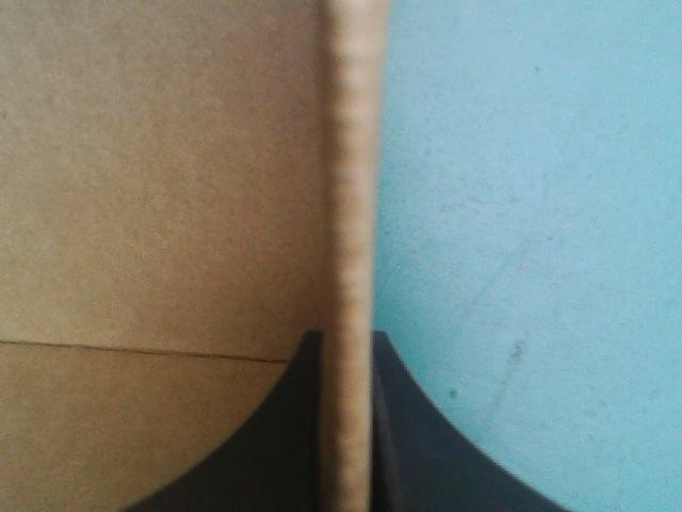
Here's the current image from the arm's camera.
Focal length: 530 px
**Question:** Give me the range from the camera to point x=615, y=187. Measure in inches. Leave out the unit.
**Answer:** 10.6

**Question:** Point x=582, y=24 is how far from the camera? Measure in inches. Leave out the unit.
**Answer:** 11.0

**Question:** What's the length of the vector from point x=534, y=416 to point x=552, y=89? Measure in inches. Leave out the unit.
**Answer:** 6.6

